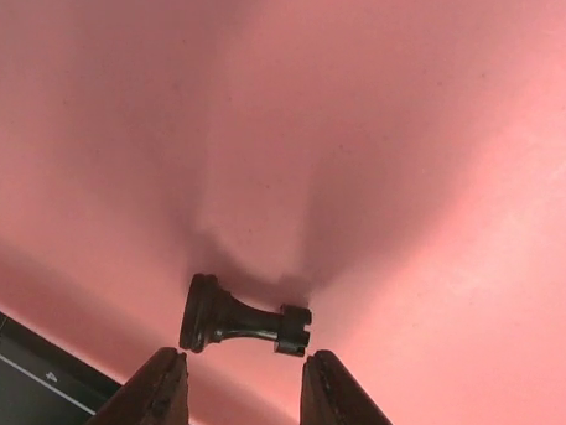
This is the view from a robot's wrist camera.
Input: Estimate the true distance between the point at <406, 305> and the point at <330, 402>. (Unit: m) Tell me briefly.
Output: 0.045 m or so.
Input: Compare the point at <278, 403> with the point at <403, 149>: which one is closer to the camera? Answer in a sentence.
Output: The nearer one is the point at <403, 149>.
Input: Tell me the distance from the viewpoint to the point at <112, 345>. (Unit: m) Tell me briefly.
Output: Approximately 0.121 m.
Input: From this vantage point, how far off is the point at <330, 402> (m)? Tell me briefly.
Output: Roughly 0.069 m from the viewpoint.
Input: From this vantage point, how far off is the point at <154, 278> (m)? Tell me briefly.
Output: Roughly 0.118 m.
